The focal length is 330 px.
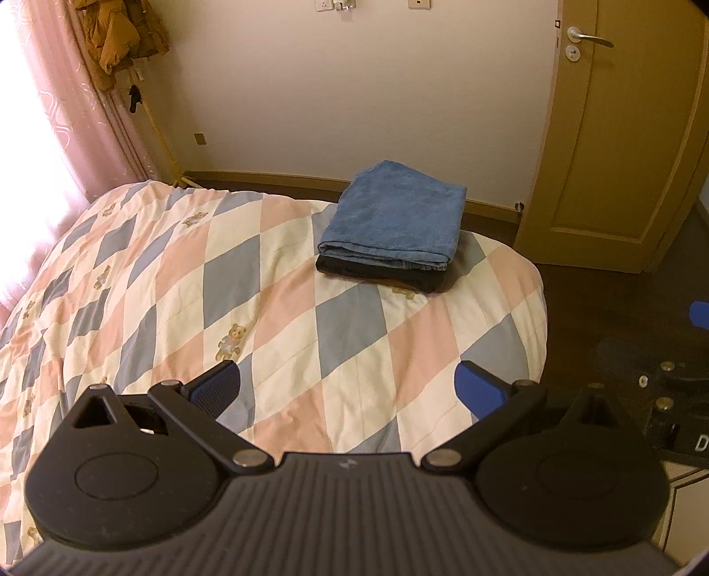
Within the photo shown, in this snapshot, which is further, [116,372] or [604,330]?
[604,330]

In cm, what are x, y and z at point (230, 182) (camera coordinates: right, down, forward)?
(-78.1, -65.0, 200.6)

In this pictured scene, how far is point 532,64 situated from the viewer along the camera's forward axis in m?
0.93

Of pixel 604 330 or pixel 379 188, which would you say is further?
pixel 604 330

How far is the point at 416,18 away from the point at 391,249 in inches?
42.51

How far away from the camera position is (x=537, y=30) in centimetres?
81.0

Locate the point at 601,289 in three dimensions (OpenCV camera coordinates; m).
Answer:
(1.139, 0.040, 1.150)

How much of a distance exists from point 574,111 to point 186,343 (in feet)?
4.17

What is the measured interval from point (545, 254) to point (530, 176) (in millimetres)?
384

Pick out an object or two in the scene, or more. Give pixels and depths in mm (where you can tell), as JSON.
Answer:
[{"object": "pink curtain", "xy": [67, 145]}, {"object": "quilt", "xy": [283, 283], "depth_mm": 646}]

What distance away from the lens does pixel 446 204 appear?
597 mm

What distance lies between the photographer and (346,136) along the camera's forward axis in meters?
1.53

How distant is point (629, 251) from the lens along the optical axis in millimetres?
1070

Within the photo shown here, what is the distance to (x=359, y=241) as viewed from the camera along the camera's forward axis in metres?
0.57

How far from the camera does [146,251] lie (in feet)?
2.37

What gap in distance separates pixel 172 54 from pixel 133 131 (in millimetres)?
504

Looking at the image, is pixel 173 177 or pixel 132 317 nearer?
pixel 132 317

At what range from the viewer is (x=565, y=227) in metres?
1.13
